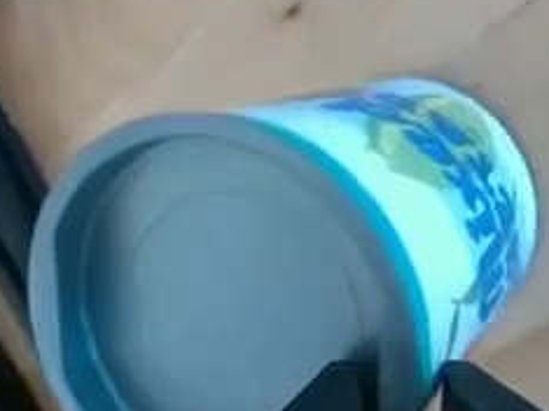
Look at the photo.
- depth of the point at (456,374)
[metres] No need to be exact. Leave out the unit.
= 0.10
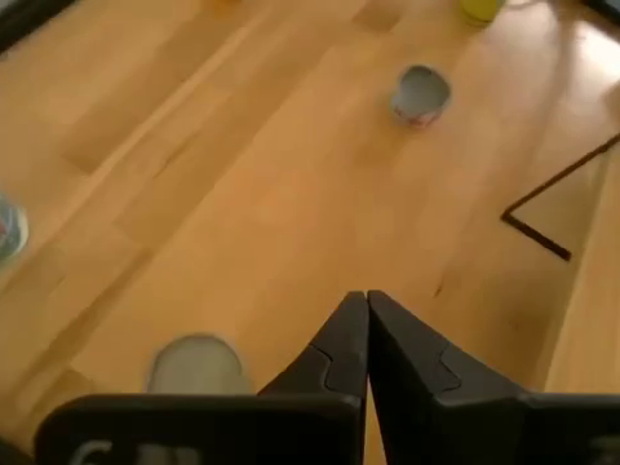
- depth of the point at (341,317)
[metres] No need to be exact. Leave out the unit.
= 0.09
